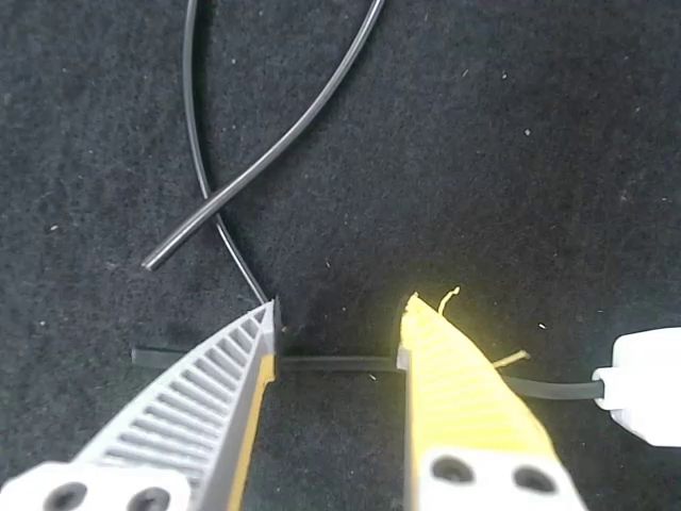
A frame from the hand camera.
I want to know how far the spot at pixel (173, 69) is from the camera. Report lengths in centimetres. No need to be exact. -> 14 centimetres.
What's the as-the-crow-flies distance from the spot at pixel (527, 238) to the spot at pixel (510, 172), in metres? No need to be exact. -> 0.02 metres.
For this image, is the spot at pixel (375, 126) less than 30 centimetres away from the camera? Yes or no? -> Yes.
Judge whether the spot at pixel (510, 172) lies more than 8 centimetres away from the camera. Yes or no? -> Yes.
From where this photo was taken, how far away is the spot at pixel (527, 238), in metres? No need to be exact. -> 0.14 metres.
